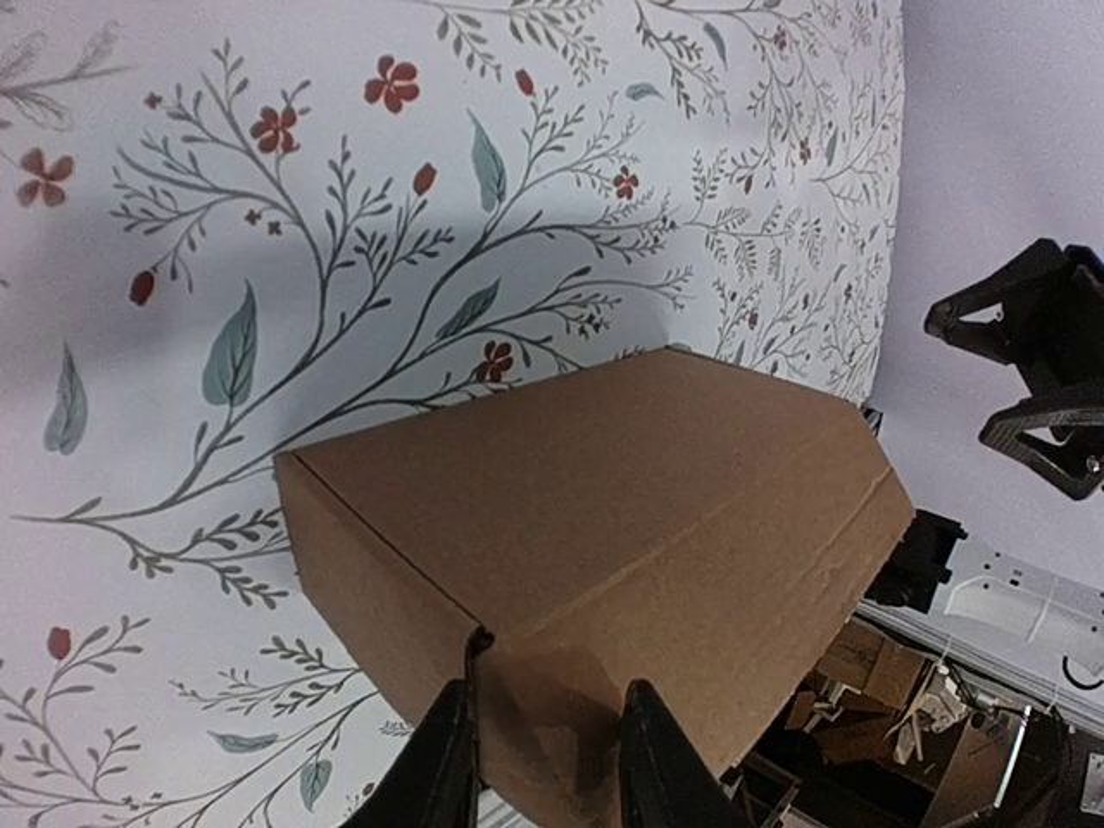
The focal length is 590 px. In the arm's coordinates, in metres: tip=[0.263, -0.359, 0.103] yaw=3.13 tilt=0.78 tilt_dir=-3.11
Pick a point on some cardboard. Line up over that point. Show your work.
Cardboard: at (673, 518)
Spot straight below the gripper: (548, 708)
Error right in the image ≈ 0.049 m
Error up in the image ≈ 0.012 m
Image right, in the arm's axes = (cos(yaw), sin(yaw)) = (cos(3.13), sin(3.13)) = (-1.000, 0.012)
Image up, in the arm's axes = (-sin(yaw), cos(yaw)) = (-0.012, -1.000)
Move = error right × image right + error up × image up = 0.049 × (-1.000, 0.012) + 0.012 × (-0.012, -1.000) = (-0.049, -0.011) m
Target = tip + move = (0.263, -0.359) + (-0.049, -0.011) = (0.214, -0.370) m
Length of the move = √((-0.049)² + (-0.011)²) = 0.050 m
Lined up before moving (within 0.02 m)? 0.050 ≥ 0.02, so no
